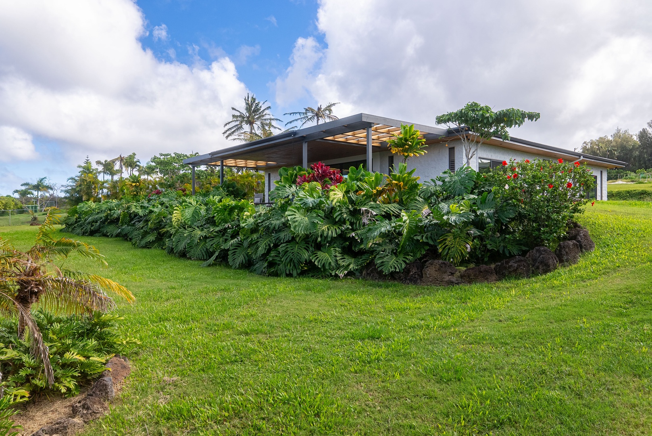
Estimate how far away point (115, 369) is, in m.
2.957
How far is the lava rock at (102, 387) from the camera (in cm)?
263.4
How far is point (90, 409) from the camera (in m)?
2.492
